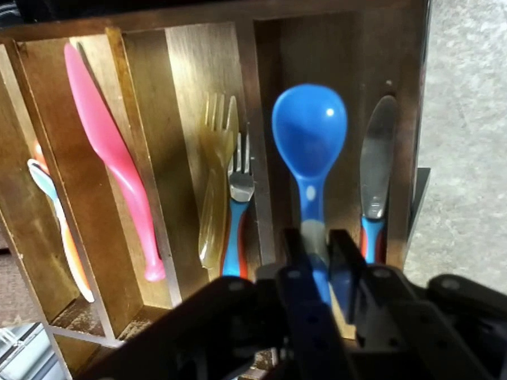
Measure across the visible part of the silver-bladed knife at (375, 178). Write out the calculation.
Physical size ≈ 1.5 cm
Opposite edges: (360, 177), (389, 179)
Size in pixels = √((389 - 360)² + (179 - 177)²) = 29 px
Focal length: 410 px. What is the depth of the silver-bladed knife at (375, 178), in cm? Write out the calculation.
Distance from the camera = focal length · physical size / size in pixels = 410 · 1.5 / 29 = 21.2 cm
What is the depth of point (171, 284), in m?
0.282
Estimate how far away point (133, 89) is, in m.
0.220
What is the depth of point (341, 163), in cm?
24.0
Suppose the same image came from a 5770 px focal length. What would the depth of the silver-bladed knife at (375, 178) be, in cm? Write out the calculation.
Distance from the camera = focal length · physical size / size in pixels = 5770 · 1.5 / 29 = 298.4 cm
